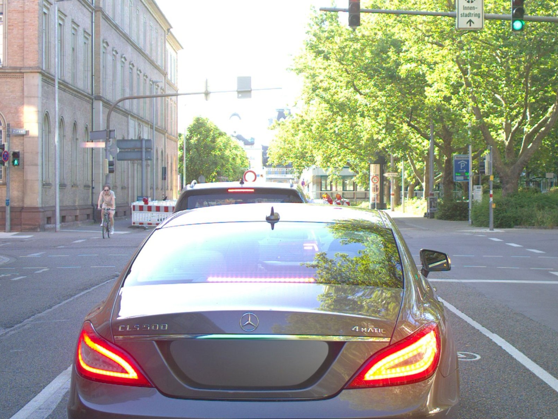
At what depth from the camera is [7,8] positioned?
44.6 meters

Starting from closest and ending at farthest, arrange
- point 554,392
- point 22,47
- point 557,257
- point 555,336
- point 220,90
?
point 554,392 → point 555,336 → point 557,257 → point 22,47 → point 220,90

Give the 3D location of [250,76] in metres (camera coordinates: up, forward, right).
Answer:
(5.31, 48.01, -1.15)

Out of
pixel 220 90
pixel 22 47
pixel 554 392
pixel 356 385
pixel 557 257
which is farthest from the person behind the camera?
pixel 220 90

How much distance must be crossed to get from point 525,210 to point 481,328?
38.1 metres

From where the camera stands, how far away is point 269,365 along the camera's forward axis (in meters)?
5.06

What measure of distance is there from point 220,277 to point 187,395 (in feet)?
2.88

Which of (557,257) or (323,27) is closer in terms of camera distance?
(557,257)

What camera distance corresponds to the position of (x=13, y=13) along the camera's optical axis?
44556mm

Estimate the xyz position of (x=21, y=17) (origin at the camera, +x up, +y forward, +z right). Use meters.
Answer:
(7.07, 44.41, -9.54)

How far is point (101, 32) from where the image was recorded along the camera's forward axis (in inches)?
2196

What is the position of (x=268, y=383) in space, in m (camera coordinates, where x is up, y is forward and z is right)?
(-0.73, 5.03, -0.05)

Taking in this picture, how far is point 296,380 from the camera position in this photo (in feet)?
16.4

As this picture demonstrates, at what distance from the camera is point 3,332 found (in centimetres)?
1344

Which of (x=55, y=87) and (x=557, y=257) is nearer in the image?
(x=557, y=257)

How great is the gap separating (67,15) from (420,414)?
41.4 metres

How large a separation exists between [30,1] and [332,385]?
4131 centimetres

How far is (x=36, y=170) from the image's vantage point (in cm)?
4451

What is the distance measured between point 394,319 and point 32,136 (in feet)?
134

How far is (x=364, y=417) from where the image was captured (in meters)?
4.94

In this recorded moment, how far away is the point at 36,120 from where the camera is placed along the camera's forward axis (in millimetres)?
44443

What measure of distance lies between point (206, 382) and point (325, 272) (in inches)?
38.6
